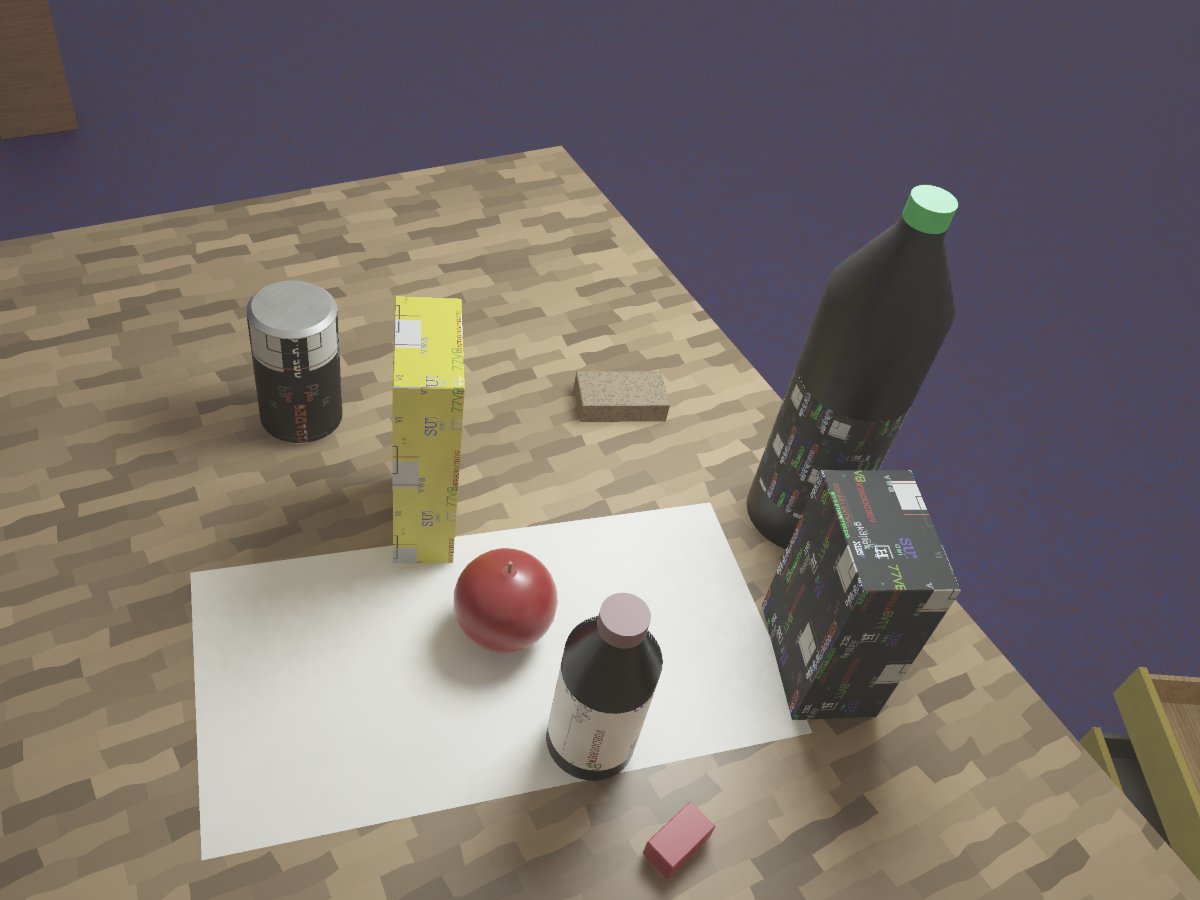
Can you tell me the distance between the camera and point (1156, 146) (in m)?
3.341

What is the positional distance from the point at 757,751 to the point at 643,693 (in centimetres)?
14.7

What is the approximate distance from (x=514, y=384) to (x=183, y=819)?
1.474 feet

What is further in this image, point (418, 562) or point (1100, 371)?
point (1100, 371)

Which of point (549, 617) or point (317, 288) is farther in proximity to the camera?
point (317, 288)

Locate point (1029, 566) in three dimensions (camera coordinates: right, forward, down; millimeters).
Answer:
(836, 2061, 227)

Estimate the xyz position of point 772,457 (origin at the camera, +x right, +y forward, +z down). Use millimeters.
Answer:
(134, 825, 6)

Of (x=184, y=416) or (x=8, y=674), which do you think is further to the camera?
(x=184, y=416)

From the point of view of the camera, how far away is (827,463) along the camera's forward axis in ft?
2.569

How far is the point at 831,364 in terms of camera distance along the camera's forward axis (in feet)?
2.394

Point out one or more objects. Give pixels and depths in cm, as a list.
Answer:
- bottle (859,362): 71.4 cm
- can (296,360): 79.2 cm

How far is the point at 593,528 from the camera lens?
84.7 cm

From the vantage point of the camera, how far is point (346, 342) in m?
0.952

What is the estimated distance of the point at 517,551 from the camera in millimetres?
744

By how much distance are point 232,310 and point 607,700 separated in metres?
0.548

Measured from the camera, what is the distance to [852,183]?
293.2 cm

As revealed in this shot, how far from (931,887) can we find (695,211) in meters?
2.234

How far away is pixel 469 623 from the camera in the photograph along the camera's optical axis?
2.367 ft
